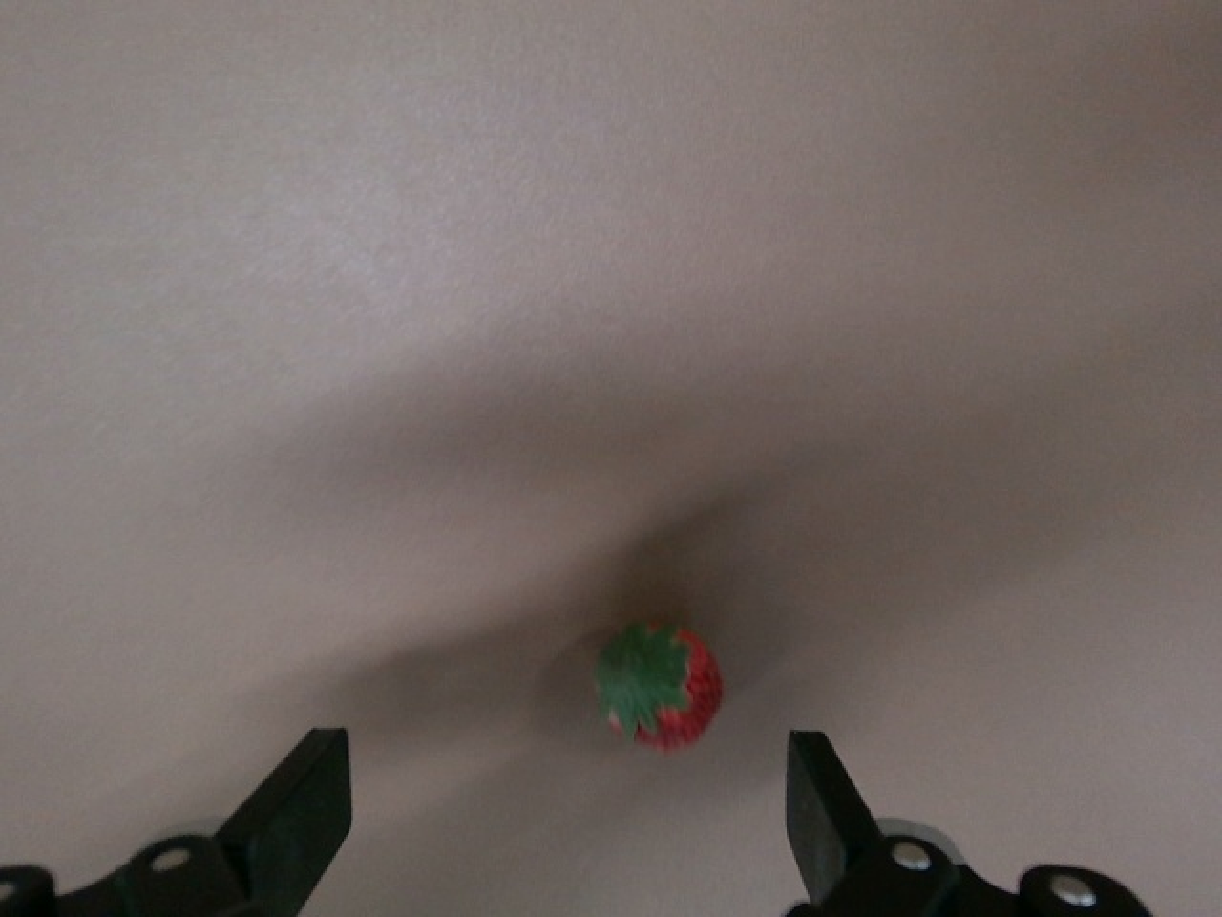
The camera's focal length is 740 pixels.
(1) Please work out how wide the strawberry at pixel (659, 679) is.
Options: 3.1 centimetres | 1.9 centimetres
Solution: 3.1 centimetres
